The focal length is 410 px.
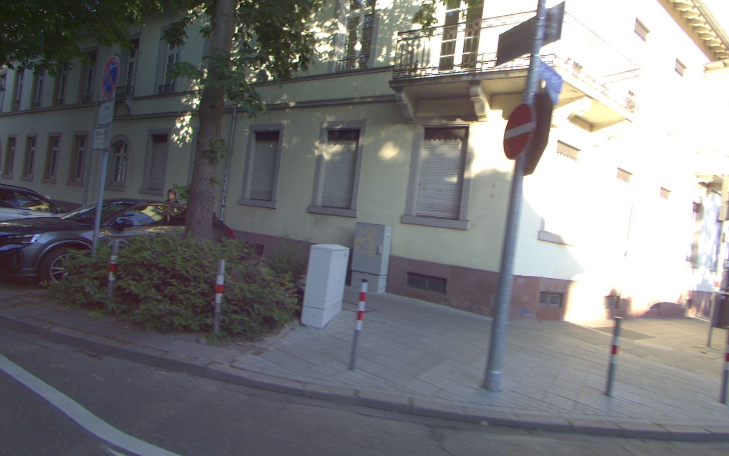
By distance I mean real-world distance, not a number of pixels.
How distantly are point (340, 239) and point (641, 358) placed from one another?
6.42m

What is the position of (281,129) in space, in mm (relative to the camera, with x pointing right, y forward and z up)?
(-2271, 11404, 2603)

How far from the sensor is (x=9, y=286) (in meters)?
6.67

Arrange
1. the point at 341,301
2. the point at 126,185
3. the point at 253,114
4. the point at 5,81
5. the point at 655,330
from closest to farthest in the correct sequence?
1. the point at 253,114
2. the point at 341,301
3. the point at 655,330
4. the point at 126,185
5. the point at 5,81

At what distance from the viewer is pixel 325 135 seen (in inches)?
415

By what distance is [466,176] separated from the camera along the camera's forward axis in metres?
8.34

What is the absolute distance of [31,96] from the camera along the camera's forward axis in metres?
21.4

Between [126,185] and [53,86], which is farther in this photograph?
[53,86]

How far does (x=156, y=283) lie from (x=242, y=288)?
1012 millimetres

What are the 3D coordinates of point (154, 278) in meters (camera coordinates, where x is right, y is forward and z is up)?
(-2.55, 5.09, -0.59)

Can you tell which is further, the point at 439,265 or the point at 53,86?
the point at 53,86

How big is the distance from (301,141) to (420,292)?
5.06m

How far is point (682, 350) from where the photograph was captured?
7531 mm

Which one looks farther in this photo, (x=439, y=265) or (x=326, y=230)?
(x=326, y=230)

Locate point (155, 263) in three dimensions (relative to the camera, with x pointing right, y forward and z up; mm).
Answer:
(-2555, 5130, -425)

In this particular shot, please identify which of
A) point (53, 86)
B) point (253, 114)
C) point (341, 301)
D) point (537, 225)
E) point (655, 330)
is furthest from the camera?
point (53, 86)

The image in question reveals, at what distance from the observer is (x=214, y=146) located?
6048mm

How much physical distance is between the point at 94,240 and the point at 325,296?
3288 millimetres

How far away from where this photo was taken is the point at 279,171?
11269 millimetres

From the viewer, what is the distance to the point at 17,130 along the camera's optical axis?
2209cm

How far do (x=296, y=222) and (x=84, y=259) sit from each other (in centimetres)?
547

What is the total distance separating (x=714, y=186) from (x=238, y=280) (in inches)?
618

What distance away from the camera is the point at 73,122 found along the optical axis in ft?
60.8
